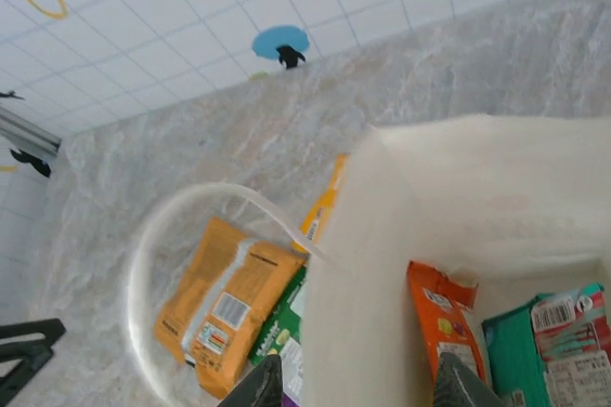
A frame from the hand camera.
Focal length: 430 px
left or right to line up w/ the teal packet located at (557, 372)?
[a] right
[b] left
=> [a] right
I need the distance from the fingertips to the bag located at (535, 204).
[a] 747 mm
[b] 398 mm
[c] 212 mm
=> [c] 212 mm
How much farther forward along the gripper's axis is the teal packet located at (557, 372) than the fingertips?
[a] 149 mm
[b] 229 mm
=> [a] 149 mm
